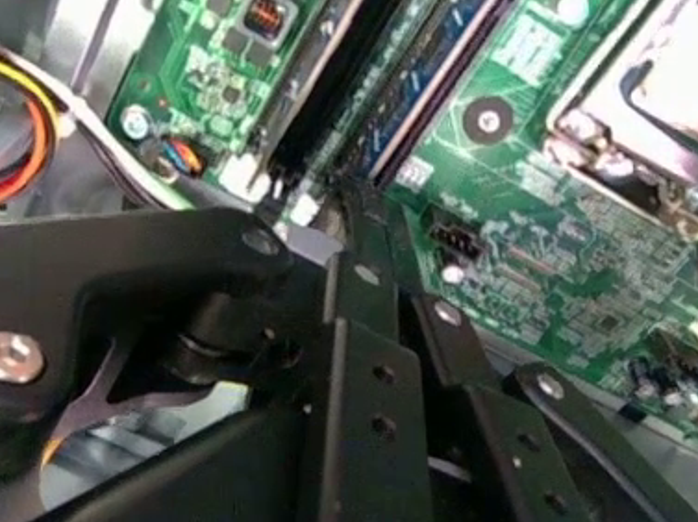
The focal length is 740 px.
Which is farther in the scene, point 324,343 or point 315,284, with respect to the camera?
point 315,284

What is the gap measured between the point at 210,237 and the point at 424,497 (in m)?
0.05

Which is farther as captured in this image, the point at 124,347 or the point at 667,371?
the point at 667,371

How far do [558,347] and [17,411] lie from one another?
6.79 inches

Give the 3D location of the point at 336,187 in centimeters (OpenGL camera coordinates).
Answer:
(-0.3, 1.7, -16.8)

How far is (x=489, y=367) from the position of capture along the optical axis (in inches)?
4.86

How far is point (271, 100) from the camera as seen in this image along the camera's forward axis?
0.543 ft

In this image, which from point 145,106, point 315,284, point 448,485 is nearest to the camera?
point 448,485

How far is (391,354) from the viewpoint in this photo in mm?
101

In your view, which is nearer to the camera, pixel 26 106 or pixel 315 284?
pixel 315 284

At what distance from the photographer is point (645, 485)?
0.11 meters

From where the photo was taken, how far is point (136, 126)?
0.18 meters

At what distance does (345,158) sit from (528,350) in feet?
0.26

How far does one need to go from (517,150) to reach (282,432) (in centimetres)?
11.9

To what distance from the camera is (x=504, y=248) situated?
7.77 inches

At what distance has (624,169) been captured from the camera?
18.4 centimetres

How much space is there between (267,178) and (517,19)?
0.07 meters

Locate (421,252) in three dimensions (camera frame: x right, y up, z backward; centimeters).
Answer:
(1.9, 0.2, -19.6)

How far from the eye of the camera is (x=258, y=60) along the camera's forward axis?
6.69 inches

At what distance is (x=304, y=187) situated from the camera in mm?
183

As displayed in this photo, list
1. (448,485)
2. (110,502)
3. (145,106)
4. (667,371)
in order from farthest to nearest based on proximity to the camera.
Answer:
(667,371), (145,106), (448,485), (110,502)

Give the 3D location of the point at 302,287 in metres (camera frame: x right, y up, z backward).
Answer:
(-0.008, -0.005, -0.125)

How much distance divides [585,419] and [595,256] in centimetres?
8.7
